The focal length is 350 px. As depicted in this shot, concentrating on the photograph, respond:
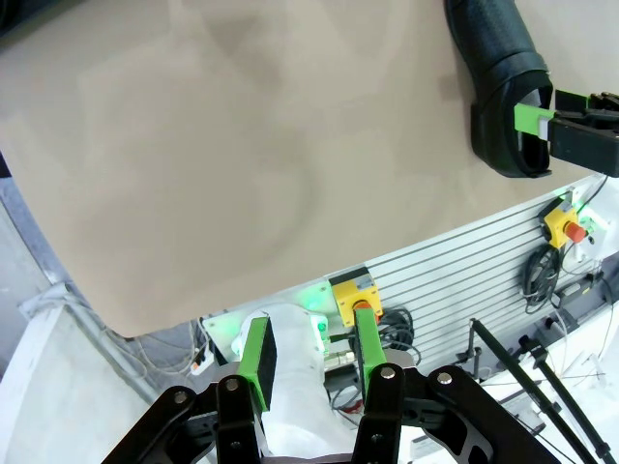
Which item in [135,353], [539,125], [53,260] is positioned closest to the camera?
[539,125]

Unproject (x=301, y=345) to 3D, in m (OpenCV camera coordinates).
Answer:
(-0.015, 0.177, 0.557)

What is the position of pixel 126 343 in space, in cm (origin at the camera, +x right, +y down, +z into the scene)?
(-97.0, 55.8, 162.0)

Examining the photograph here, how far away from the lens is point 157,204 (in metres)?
0.357

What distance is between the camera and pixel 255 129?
340 mm

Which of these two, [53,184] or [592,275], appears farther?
[592,275]

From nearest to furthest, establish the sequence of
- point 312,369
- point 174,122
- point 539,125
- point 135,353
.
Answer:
point 539,125, point 174,122, point 312,369, point 135,353

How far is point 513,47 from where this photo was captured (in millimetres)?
268

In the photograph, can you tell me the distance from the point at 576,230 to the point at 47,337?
1.884 metres

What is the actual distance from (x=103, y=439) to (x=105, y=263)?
4.881ft

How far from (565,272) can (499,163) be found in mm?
657

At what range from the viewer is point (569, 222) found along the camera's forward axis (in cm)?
60.4

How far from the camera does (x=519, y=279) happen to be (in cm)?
74.2

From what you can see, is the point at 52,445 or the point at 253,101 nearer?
the point at 253,101

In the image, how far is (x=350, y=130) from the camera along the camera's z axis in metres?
0.359

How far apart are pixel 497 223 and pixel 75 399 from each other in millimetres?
1738

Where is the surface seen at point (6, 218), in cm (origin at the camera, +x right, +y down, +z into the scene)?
(-139.6, -8.6, 117.4)

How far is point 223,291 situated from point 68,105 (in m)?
0.287

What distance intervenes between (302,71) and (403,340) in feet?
1.952

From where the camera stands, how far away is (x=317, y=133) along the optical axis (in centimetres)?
35.5

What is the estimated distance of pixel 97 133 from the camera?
30.4 cm

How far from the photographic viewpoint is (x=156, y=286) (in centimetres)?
40.8

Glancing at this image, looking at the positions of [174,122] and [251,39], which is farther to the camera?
[174,122]
